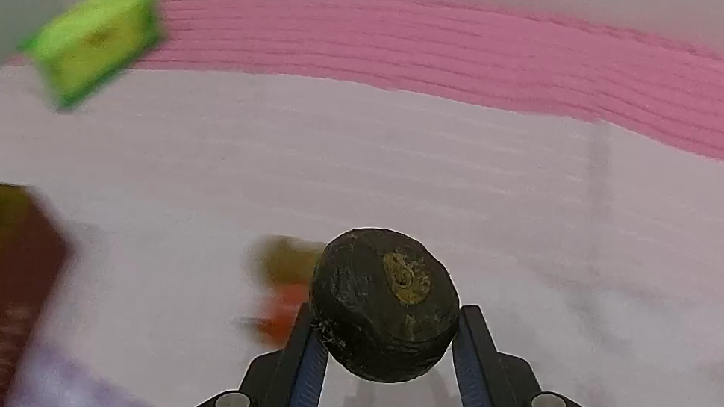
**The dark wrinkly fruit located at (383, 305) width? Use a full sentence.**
To fit around the dark wrinkly fruit located at (383, 305), the fingers should spread 1.6 in.

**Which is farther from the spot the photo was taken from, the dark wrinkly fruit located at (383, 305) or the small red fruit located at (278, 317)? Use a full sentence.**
When the dark wrinkly fruit located at (383, 305) and the small red fruit located at (278, 317) are compared by camera distance, the farther is the small red fruit.

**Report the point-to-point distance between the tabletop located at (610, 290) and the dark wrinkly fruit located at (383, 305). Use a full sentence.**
A string stretched from the tabletop to the dark wrinkly fruit located at (383, 305) would measure 5.6 in.

